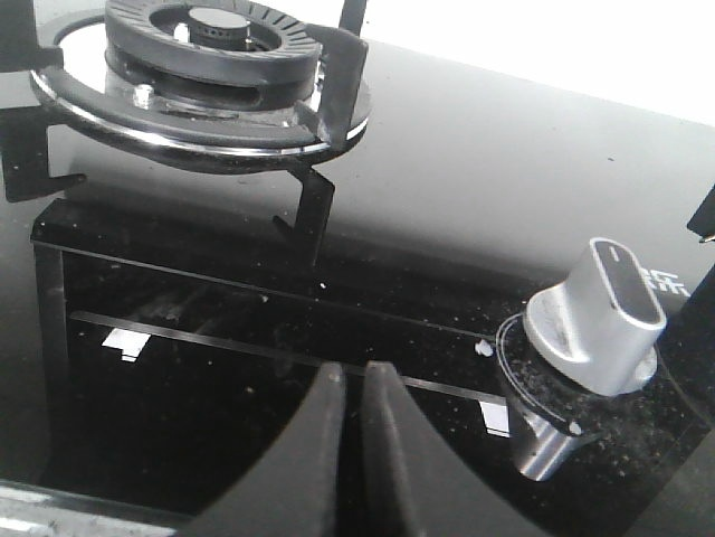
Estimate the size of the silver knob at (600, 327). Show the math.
Physical size: about 3.8 cm
Endpoints: (558, 370), (645, 284)
Size in the image = sqrt((645 - 558)^2 + (370 - 284)^2) = 122 px
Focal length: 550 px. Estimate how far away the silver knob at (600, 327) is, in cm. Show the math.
Distance = focal length * physical size / size in the image = 550 * 3.8 / 122 = 17.1 cm
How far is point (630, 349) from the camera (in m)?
0.16
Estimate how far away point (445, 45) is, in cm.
55.4
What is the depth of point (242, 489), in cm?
6.9
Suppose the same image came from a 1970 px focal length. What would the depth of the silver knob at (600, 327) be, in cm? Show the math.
Distance = focal length * physical size / size in the image = 1970 * 3.8 / 122 = 61.4 cm
